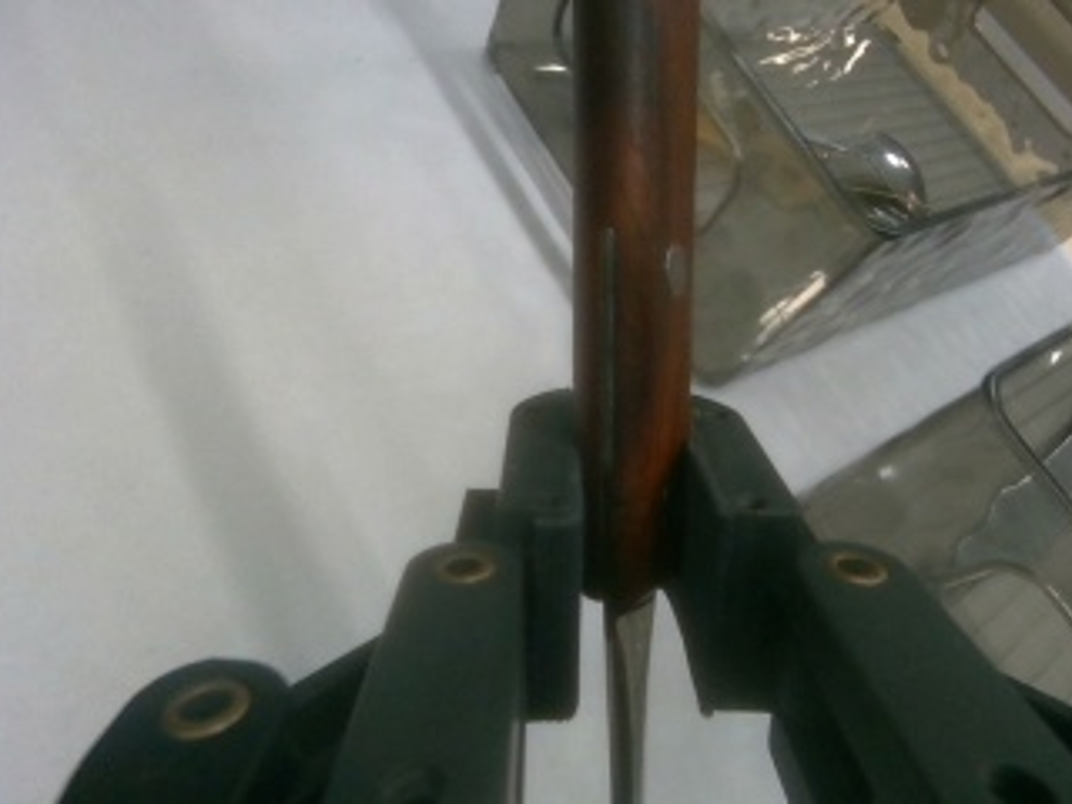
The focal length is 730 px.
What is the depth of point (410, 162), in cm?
22.4
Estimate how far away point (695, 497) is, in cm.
8.1
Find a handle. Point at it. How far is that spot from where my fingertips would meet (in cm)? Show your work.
Where the fingertips would meet: at (613, 445), depth ≈ 11.2 cm
Handle: at (634, 252), depth ≈ 8.1 cm
Forward = object depth - fingertip depth = 8.1 - 11.2 = -3.1 cm
Right of the fingertips ≈ 0.0 cm
Down from the fingertips ≈ -2.3 cm
Distance = √(forward² + right² + down²) = √((-3.1)² + 0.0² + (-2.3)²) = 3.9 cm
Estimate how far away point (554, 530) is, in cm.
7.4
